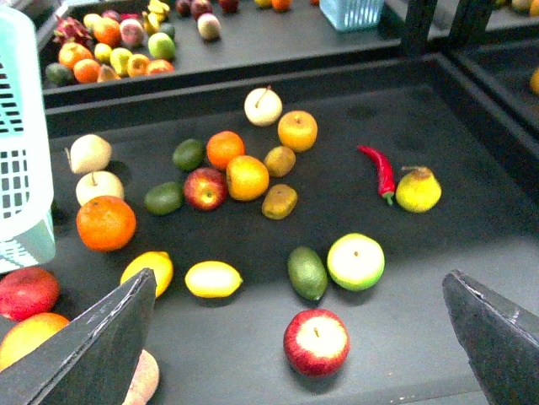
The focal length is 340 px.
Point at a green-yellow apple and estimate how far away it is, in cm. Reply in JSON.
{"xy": [355, 262], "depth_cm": 49.1}
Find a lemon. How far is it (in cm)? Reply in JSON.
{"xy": [212, 279], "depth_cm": 49.2}
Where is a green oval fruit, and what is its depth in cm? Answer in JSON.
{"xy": [307, 272], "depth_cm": 49.0}
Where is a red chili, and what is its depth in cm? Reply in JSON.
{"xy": [386, 176], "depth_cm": 63.6}
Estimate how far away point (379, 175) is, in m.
0.658
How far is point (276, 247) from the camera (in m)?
0.582
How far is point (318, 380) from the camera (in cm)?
43.5
